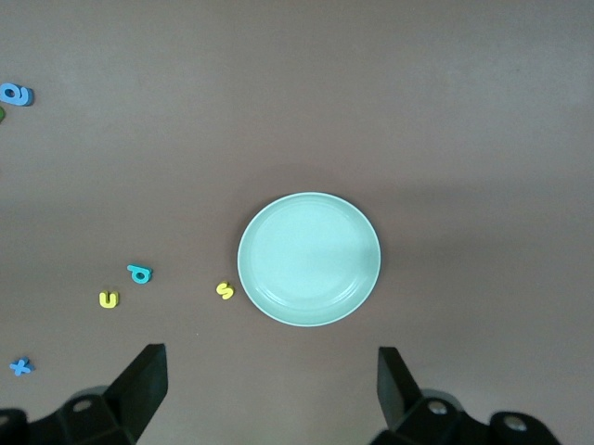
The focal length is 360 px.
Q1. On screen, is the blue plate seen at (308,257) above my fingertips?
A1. yes

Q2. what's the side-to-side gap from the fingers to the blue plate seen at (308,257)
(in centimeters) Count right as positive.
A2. 2.7

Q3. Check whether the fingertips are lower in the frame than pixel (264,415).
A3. no

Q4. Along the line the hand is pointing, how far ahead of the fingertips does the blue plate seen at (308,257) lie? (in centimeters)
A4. 34.6

